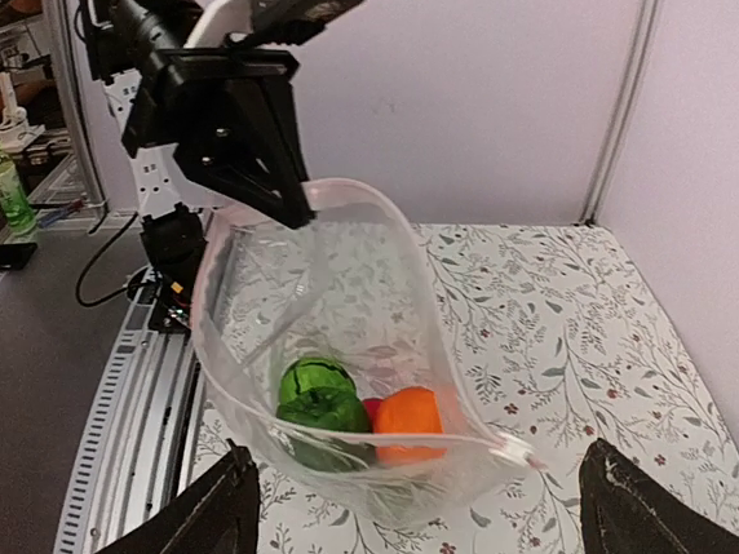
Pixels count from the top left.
What forward advance puts the fingertips level with the orange (cm)? Roughly is fine.
Roughly 18 centimetres

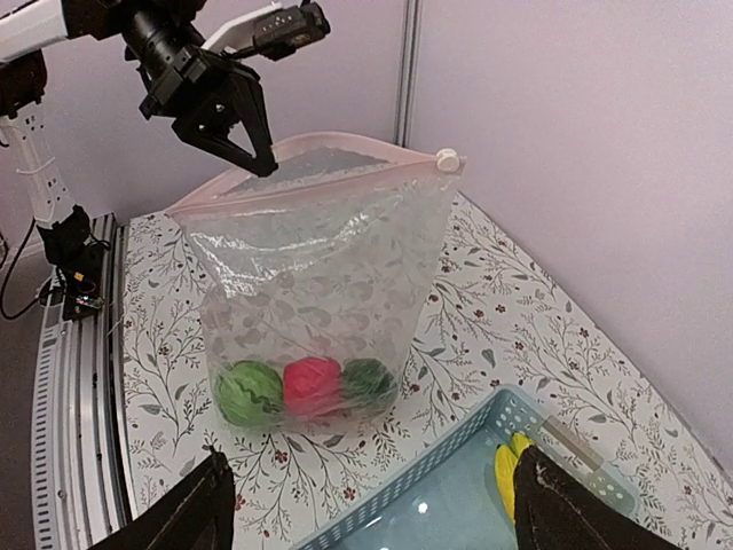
What forward advance puts the fingertips level with the round green ball seen at (247, 390) (cm)? Roughly is fine.
Roughly 21 centimetres

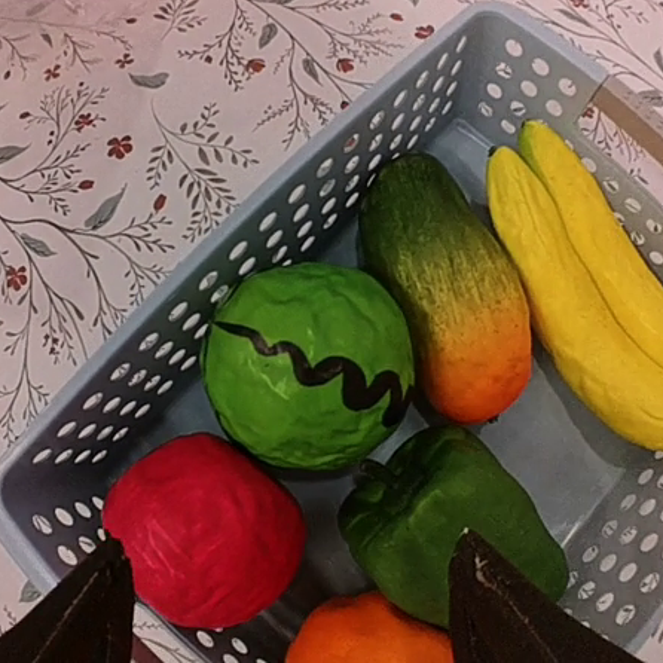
What forward advance puts the fingertips level with the green ball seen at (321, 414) (cm)? Roughly is fine.
Roughly 6 centimetres

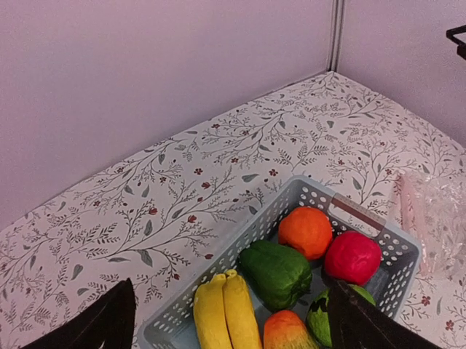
What forward advance puts the fingertips level with the round green ball (cm)? Roughly is fine.
Roughly 7 centimetres

